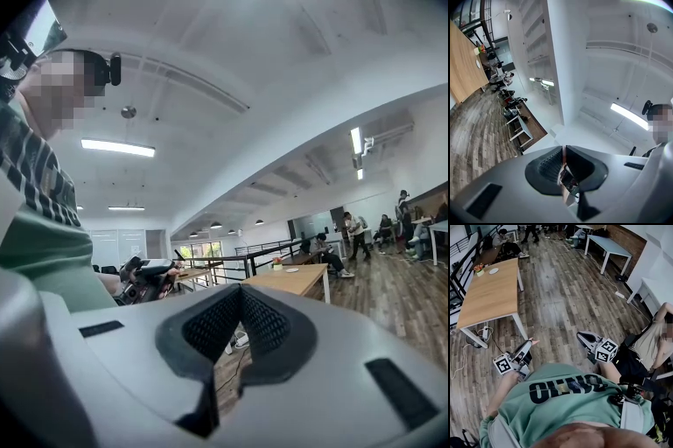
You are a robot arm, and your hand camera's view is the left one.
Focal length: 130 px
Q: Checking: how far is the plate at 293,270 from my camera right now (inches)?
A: About 55 inches
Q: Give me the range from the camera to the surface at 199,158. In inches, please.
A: About 134 inches
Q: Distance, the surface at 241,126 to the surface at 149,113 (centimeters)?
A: About 174 centimeters
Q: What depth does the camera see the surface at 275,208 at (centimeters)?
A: About 791 centimeters
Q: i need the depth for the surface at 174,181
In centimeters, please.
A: About 451 centimeters
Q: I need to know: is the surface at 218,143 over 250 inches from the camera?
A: No
